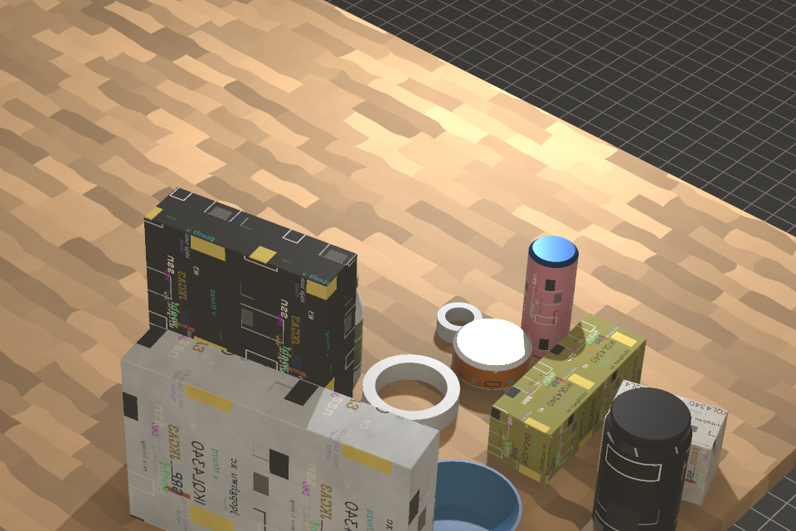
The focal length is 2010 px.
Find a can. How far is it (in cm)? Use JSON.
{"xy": [491, 353], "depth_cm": 213.3}
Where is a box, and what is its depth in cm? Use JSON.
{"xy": [264, 448], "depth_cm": 182.4}
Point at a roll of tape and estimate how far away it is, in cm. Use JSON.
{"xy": [454, 314], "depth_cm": 222.3}
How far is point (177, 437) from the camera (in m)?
1.873
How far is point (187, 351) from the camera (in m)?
1.859
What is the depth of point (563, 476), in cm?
204.2
